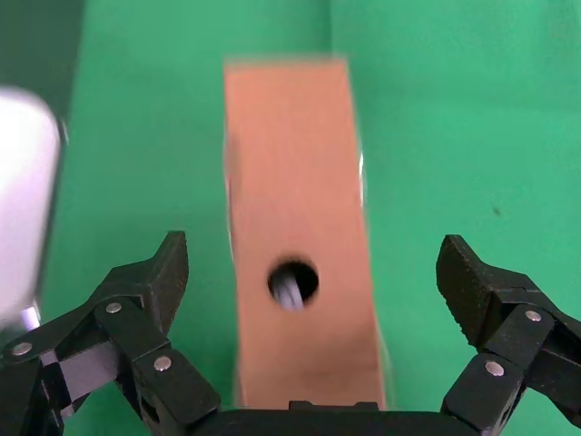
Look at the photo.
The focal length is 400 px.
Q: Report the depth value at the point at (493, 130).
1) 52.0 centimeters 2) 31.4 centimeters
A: 1)
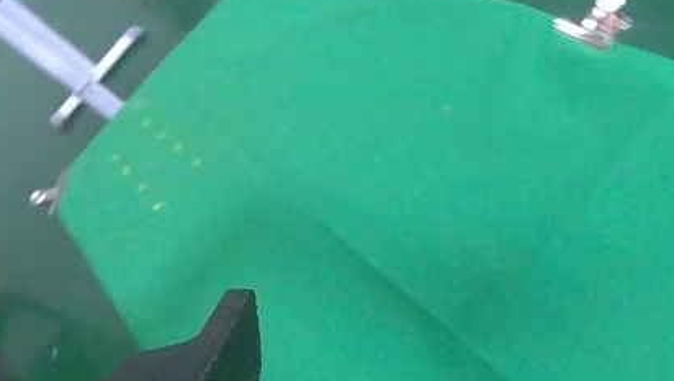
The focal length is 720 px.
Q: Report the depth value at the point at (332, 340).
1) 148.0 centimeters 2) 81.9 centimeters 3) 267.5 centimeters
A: 2)
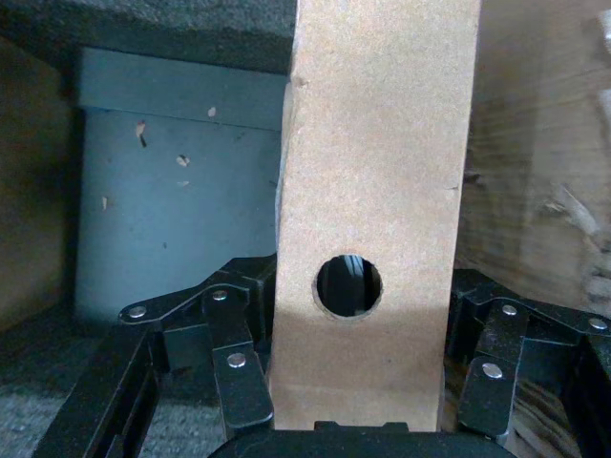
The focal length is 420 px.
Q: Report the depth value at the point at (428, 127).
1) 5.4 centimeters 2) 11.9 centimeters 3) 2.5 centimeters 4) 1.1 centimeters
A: 2)
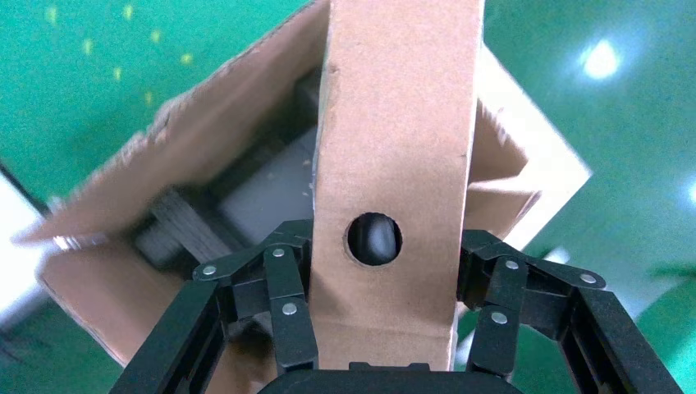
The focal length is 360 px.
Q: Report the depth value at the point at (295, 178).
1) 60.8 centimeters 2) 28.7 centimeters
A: 1)
